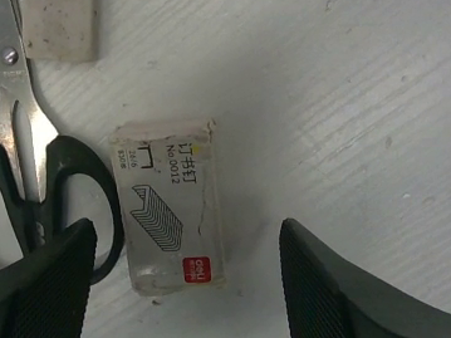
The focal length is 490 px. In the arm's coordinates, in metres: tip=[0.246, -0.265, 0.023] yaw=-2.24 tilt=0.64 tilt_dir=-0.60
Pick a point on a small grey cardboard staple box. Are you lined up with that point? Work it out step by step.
Small grey cardboard staple box: pixel (163, 161)
Spot straight below the gripper: (182, 246)
Error right in the picture ≈ -0.005 m
Error up in the picture ≈ 0.027 m
Picture right, in the arm's axes = (cos(yaw), sin(yaw)) = (cos(-2.24), sin(-2.24)) = (-0.620, -0.784)
Picture up, in the arm's axes = (-sin(yaw), cos(yaw)) = (0.784, -0.620)
Move = error right * picture right + error up * picture up = -0.005 * (-0.620, -0.784) + 0.027 * (0.784, -0.620) = (0.024, -0.013) m
Target = tip + move = (0.246, -0.265) + (0.024, -0.013) = (0.270, -0.278) m
Length of the move = sqrt(0.024^2 + (-0.013)^2) = 0.027 m
Lined up (within 0.02 m)? 0.027 >= 0.02, so no
